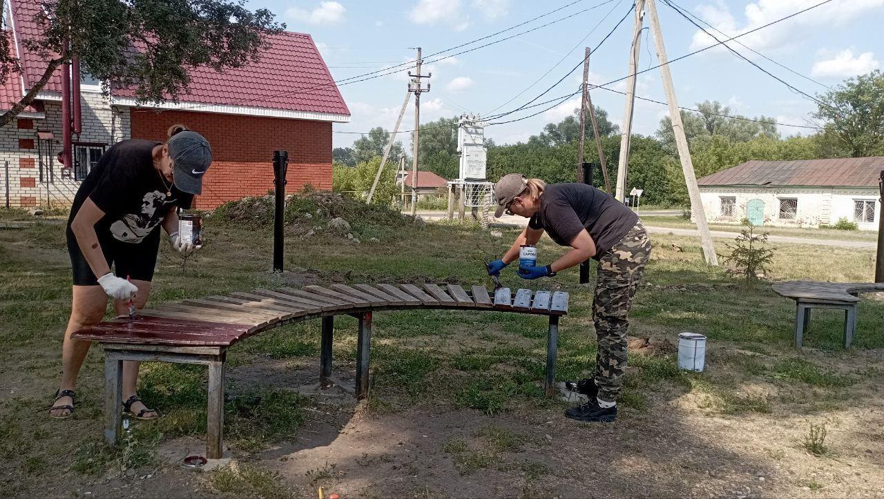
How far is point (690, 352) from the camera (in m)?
5.621
